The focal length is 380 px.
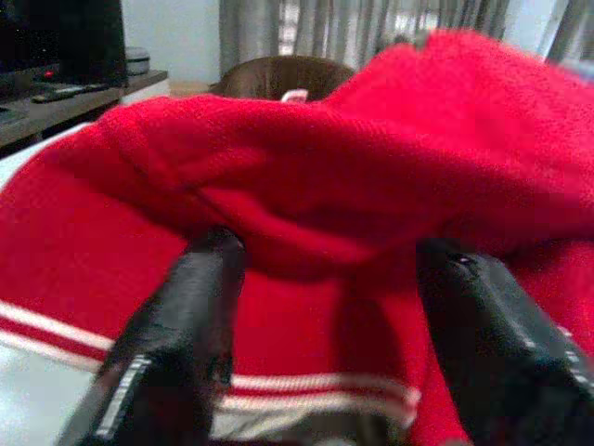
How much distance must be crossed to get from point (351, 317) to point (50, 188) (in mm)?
86

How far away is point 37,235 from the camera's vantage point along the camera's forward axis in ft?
0.287

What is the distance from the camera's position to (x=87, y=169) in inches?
3.46

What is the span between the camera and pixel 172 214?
9.7 cm

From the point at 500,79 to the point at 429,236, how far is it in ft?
0.188

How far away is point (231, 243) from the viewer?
0.090 meters

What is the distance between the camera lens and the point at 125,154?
3.32 inches

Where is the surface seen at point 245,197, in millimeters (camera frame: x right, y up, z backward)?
(-14, 6, -95)

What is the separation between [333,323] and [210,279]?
0.158ft

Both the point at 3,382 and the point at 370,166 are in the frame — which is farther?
the point at 3,382

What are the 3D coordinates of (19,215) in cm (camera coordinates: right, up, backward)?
(-6.4, 0.2, -8.5)

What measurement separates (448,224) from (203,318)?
0.066 meters

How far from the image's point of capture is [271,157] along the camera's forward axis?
88 mm

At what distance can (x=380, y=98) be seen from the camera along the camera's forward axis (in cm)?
11.8

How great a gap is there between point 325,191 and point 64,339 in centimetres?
7.3

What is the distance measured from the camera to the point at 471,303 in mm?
70

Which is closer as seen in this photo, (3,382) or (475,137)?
(475,137)

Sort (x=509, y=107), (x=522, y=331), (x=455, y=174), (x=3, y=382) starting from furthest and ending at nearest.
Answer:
(x=3, y=382) → (x=509, y=107) → (x=455, y=174) → (x=522, y=331)

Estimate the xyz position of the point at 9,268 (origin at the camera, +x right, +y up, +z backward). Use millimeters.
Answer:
(-66, -11, -85)

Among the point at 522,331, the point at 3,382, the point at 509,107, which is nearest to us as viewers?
the point at 522,331

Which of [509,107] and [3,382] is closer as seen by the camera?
[509,107]

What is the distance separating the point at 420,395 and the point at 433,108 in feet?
0.265

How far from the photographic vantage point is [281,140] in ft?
0.279
